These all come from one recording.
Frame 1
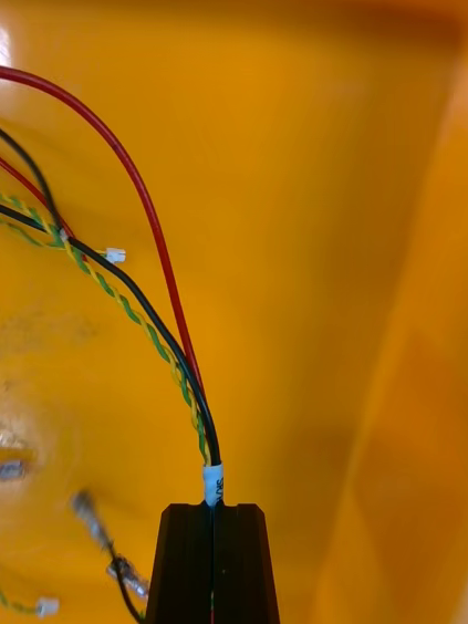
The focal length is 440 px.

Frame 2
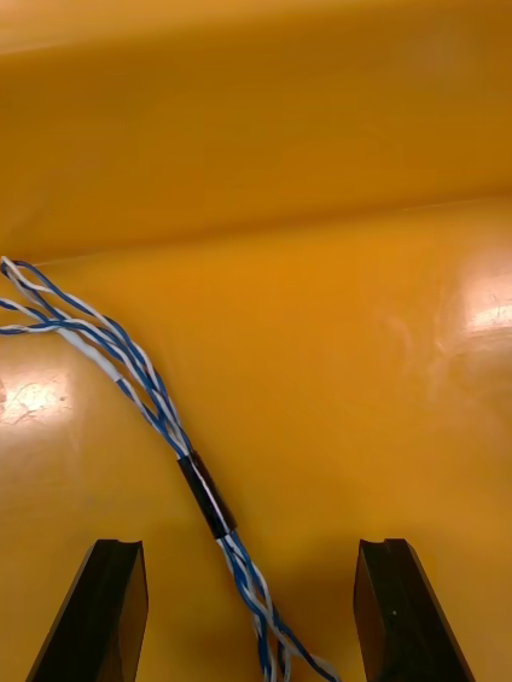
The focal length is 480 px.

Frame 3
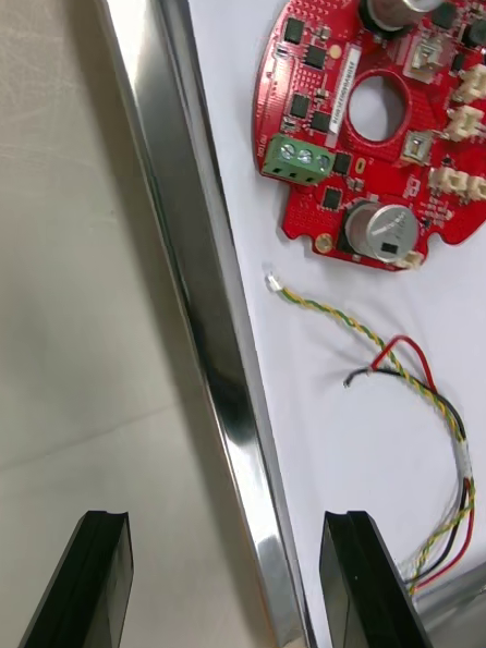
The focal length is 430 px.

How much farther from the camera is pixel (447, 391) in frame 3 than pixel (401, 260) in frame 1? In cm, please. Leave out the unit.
3.9
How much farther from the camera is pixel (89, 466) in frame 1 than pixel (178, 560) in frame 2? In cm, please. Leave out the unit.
5.6
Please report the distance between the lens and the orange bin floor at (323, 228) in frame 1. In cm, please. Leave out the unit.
14.5
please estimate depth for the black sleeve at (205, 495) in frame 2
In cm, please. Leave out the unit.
10.9
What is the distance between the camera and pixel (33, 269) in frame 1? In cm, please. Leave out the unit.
14.2
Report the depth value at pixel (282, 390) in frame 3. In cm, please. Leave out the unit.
15.6
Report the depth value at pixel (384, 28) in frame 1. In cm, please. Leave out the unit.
12.7
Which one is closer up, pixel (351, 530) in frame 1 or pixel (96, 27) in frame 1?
pixel (96, 27) in frame 1
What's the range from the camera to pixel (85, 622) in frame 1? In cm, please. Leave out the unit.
19.5
